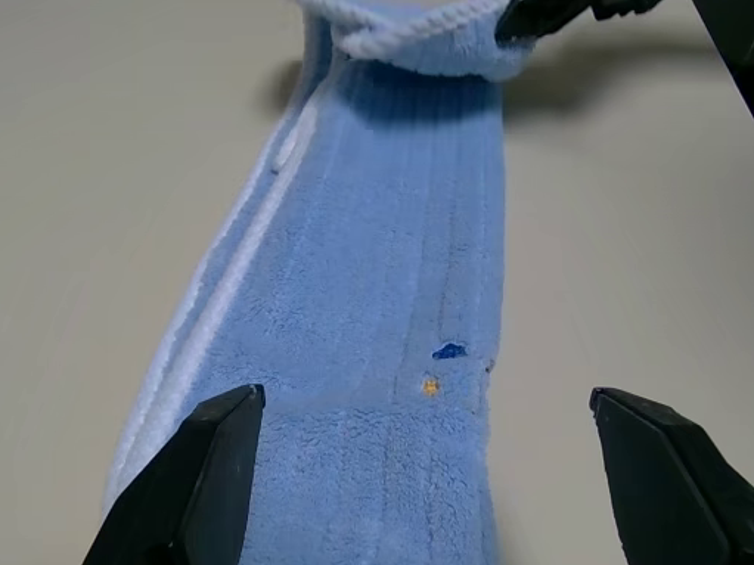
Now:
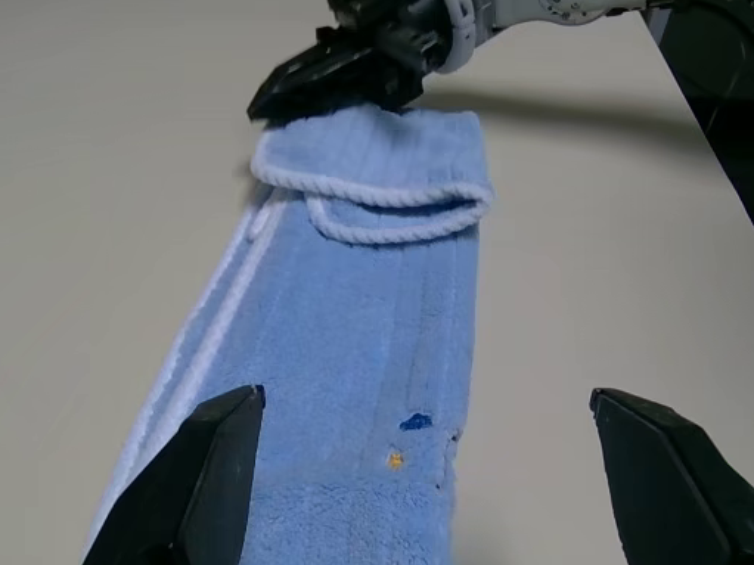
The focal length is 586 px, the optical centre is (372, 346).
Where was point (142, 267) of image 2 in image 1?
[161, 197]
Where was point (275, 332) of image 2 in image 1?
[301, 262]
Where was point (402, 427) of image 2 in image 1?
[435, 356]
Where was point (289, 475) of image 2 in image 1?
[322, 401]
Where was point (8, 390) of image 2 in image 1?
[28, 314]
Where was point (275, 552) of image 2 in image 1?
[309, 474]
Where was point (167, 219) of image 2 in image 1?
[185, 150]
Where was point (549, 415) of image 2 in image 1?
[581, 350]
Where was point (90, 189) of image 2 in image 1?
[104, 119]
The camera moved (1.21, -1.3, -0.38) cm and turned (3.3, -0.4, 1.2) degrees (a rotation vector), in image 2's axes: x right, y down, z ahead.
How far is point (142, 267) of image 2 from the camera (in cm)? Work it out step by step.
Same point in image 1: (161, 197)
Lens distortion: small
Without the rotation = (161, 197) rotated by (-3.3, 0.4, -1.2) degrees = (166, 237)
Parallax in y = 237 - 267 = -30 px
Pixels from centre = 237 - 346 = -109 px
Depth = (focal length · move down - pixels from centre · move ahead) / parallax = (586 · (-1.3) - (-109) · (-0.38)) / (-30) = (-761.8 - 41.42) / (-30) = -803.22 / (-30) = 26.8 cm
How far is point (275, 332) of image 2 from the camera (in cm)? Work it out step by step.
Same point in image 1: (301, 262)
Lens distortion: small
Without the rotation = (301, 262) rotated by (-3.3, 0.4, -1.2) degrees = (304, 298)
Parallax in y = 298 - 332 = -34 px
Pixels from centre = 298 - 346 = -48 px
Depth = (focal length · move down - pixels from centre · move ahead) / parallax = (586 · (-1.3) - (-48) · (-0.38)) / (-34) = (-761.8 - 18.24) / (-34) = -780.04 / (-34) = 22.9 cm
